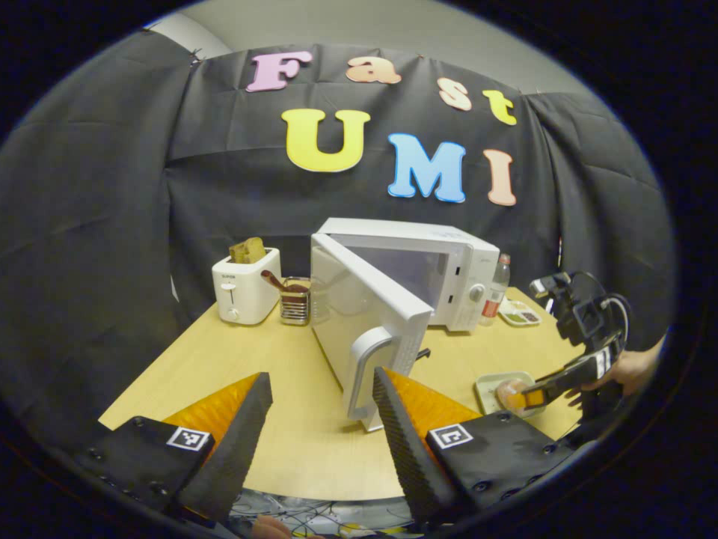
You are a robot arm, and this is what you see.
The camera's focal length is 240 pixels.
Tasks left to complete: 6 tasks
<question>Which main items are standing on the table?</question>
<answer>Toaster, metal container, microwave, bottle and small dishes</answer>
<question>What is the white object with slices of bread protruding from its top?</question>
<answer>A toaster</answer>
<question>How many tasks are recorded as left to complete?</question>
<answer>6 tasks</answer>
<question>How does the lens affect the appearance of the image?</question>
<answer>The wide-angle lens gives the image a curved, distorted look with dark, rounded edges.</answer>
<question>How much more depth does the microwave at x=432, y=262 have than the spot at x=458, y=261 in cm?</question>
<answer>8.9 centimetres.</answer>
